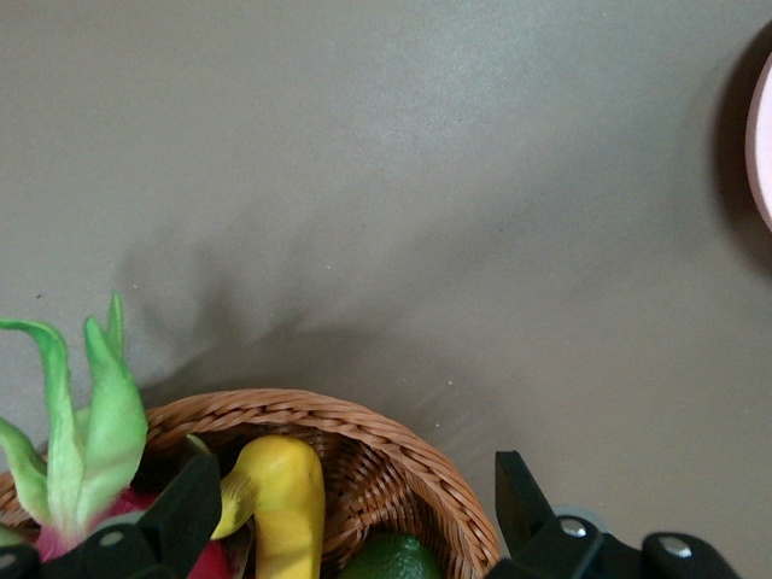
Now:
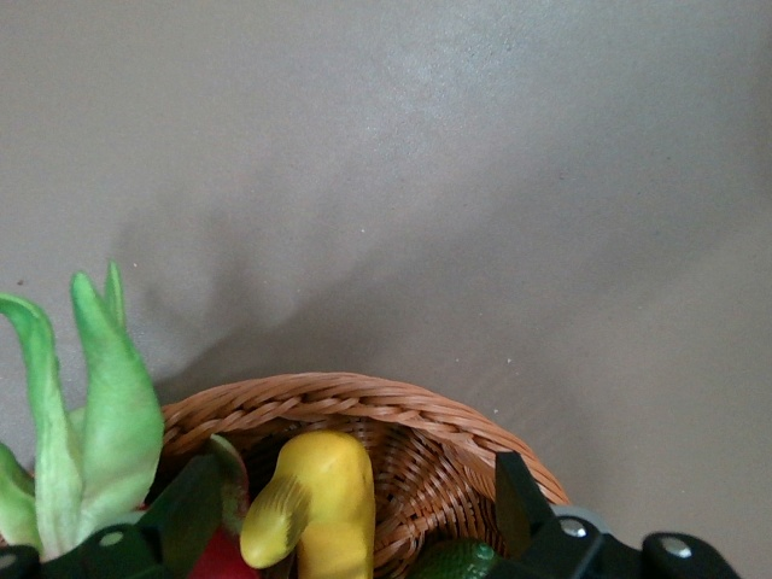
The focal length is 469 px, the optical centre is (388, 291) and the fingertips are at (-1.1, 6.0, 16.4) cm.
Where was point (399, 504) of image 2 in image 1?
[348, 500]
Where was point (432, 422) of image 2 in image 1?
[367, 434]
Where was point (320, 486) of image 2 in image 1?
[268, 480]
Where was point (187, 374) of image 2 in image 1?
[174, 380]
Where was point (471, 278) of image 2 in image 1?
[419, 310]
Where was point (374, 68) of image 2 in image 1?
[344, 131]
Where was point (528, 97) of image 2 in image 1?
[475, 160]
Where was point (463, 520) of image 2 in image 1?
[403, 517]
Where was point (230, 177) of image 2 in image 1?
[218, 218]
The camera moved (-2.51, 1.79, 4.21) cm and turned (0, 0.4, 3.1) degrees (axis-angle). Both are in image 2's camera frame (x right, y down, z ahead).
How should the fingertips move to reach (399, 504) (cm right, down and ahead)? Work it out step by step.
Same point in image 1: (348, 500)
Lens distortion: small
Without the rotation = (348, 500) rotated by (0, -0.4, -3.1) degrees = (356, 502)
Disparity in x = 356 - 399 = -43 px
Pixels from centre = 356 - 388 = -32 px
Depth = (focal length × move right - pixels from centre × move ahead) / disparity = (469 × (-2.51) - (-32) × 4.21) / (-43) = (-1177.19 - (-134.72)) / (-43) = -1042.47 / (-43) = 24.2 cm
Right of the camera = (x - centre x) × depth / focal length = (399 - 388) × 24.2 / 469 = 0.6 cm
Down from the camera = (y - centre y) × depth / focal length = (504 - 291) × 24.2 / 469 = 11.0 cm
From the fingertips = (right, down, depth) - fingertips = (0.6, 11.0, 24.2) - (-1.1, 6.0, 16.4) = (1.7, 5.0, 7.8) cm
Between the fingers? no
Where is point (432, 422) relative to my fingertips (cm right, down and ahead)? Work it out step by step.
Same point in image 1: (367, 434)
Lens distortion: small
Without the rotation = (367, 434) rotated by (0, -0.4, -3.1) degrees = (371, 435)
Disparity in x = 371 - 432 = -61 px
Pixels from centre = 371 - 388 = -17 px
Depth = (focal length × move right - pixels from centre × move ahead) / disparity = (469 × (-2.51) - (-17) × 4.21) / (-61) = (-1177.19 - (-71.57)) / (-61) = -1105.62 / (-61) = 18.1 cm
Right of the camera = (x - centre x) × depth / focal length = (432 - 388) × 18.1 / 469 = 1.7 cm
Down from the camera = (y - centre y) × depth / focal length = (422 - 291) × 18.1 / 469 = 5.1 cm
From the fingertips = (right, down, depth) - fingertips = (1.7, 5.1, 18.1) - (-1.1, 6.0, 16.4) = (2.8, -0.9, 1.7) cm
Between the fingers? no
